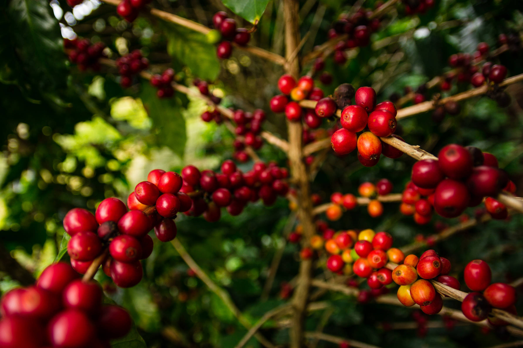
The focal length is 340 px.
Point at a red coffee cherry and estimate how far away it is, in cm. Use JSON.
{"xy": [56, 277], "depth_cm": 11.9}
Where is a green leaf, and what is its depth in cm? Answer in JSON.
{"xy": [166, 119], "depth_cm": 37.0}
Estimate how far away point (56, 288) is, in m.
0.117
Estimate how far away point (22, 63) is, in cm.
23.9
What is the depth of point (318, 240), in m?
0.300
